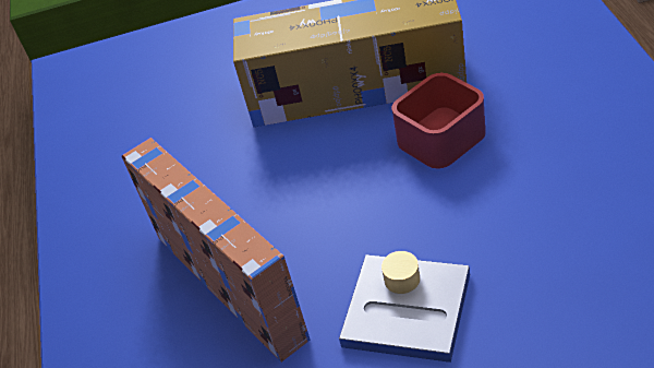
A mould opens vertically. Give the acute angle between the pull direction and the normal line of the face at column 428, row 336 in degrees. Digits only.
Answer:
0
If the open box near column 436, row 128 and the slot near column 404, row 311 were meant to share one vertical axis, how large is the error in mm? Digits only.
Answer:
218
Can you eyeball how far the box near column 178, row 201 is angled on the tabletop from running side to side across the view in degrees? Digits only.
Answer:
51
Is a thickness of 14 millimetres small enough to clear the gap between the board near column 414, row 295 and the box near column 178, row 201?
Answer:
yep
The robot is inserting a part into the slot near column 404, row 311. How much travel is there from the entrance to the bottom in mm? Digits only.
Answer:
3
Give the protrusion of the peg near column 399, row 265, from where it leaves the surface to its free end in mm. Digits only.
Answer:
18
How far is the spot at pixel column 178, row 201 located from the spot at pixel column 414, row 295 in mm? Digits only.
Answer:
205
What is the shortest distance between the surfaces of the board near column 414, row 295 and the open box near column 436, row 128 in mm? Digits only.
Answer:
121
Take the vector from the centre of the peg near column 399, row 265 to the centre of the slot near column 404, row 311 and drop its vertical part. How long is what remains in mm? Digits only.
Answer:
33
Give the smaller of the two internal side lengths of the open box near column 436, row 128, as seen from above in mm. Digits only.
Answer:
58
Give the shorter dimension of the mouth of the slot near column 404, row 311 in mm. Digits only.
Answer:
13
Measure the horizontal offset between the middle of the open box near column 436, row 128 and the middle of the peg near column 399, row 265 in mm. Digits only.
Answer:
186
